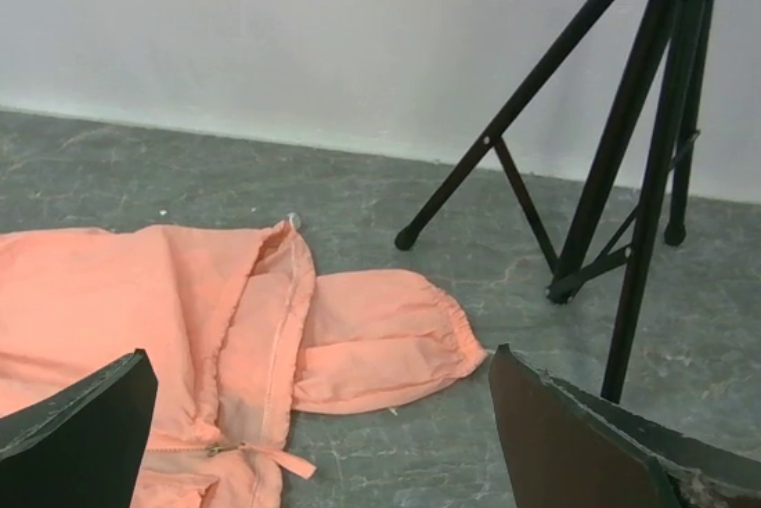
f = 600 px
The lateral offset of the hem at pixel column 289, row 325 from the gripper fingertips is 3.0 cm to the left.
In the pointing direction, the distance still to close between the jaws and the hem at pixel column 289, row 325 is 21.3 cm.
